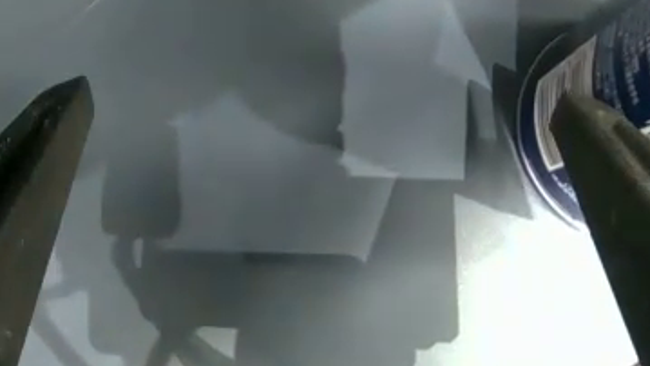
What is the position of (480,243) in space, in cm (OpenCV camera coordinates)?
(4.3, 1.7, 16.9)

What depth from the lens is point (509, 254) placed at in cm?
16.9

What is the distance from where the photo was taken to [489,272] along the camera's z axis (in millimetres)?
168

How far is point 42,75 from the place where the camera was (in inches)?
6.97

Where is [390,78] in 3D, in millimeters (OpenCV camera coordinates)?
(19, -31, 176)

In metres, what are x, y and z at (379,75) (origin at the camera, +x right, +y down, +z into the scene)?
(0.016, -0.032, 0.176)

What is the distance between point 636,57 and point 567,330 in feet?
0.25

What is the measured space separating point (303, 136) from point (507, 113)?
6.0 cm

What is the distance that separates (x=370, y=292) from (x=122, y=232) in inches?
2.88

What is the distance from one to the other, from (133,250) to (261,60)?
68 mm

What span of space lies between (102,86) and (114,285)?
0.199 ft

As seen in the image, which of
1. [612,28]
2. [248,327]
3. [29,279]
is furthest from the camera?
[248,327]

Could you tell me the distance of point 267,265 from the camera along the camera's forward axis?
16.8 cm

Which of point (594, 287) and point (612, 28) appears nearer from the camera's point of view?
point (612, 28)

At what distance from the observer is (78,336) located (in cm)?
16.5

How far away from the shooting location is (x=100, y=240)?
16.9 cm

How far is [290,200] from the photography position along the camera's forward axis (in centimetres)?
17.1

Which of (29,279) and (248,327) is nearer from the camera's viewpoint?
(29,279)

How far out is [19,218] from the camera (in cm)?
8.9

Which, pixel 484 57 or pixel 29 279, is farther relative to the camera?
pixel 484 57

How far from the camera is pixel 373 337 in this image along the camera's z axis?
16.5 cm

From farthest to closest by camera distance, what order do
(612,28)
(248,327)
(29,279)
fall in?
(248,327) → (612,28) → (29,279)

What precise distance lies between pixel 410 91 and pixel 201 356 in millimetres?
96
